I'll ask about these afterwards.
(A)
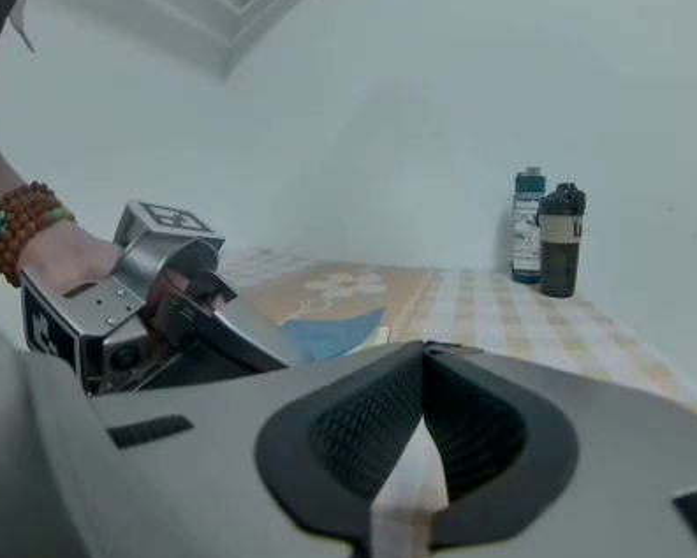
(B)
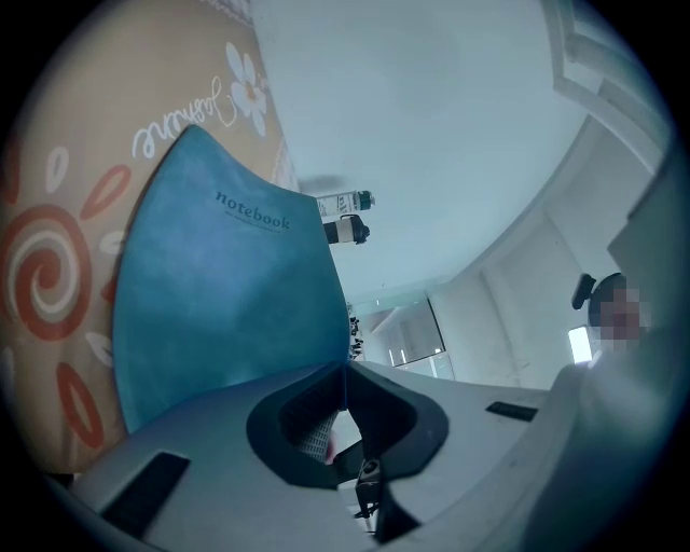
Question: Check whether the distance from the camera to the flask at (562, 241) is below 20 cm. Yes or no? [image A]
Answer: No

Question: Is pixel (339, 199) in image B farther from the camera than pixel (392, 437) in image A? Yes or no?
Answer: Yes

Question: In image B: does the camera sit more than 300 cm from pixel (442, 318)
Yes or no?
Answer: No

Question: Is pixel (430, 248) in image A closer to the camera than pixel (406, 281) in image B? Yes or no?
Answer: Yes

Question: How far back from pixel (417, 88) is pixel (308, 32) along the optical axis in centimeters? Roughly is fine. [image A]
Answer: About 12 cm

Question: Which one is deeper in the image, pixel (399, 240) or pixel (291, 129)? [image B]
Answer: Pixel (399, 240)

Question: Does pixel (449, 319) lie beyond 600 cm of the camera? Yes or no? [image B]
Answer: No

